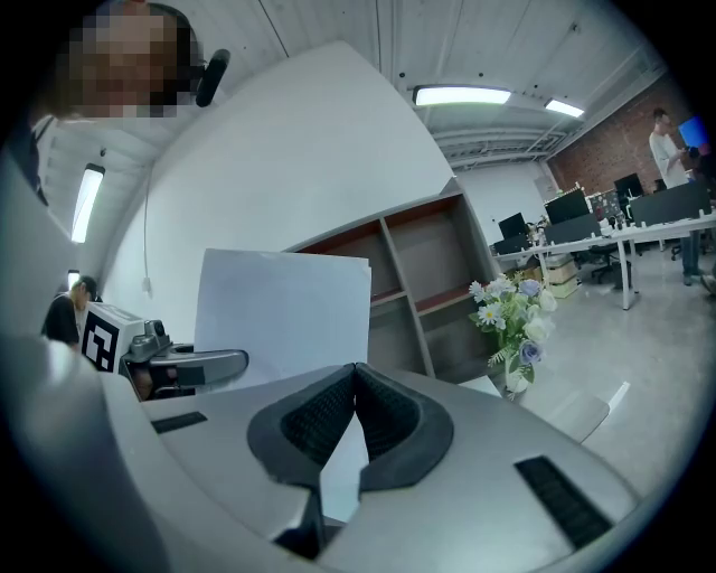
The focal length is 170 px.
<question>The surface at 289,344 or the surface at 473,250: which one is nearer the camera?</question>
<answer>The surface at 289,344.</answer>
<question>What is the distance between the camera and the surface at 210,300? No need to be exact.</question>
<answer>0.17m.</answer>
<question>Please tell me the depth of the surface at 441,140 as seen from the camera. No need to be exact.</question>
<answer>2.01m.</answer>
<question>Calculate the distance from the surface at 210,300 to the surface at 452,191. No need to be exact.</question>
<answer>0.58m.</answer>
<question>Please tell me whether the surface at 452,143 or the surface at 452,191 is farther from the camera.</question>
<answer>The surface at 452,143.</answer>
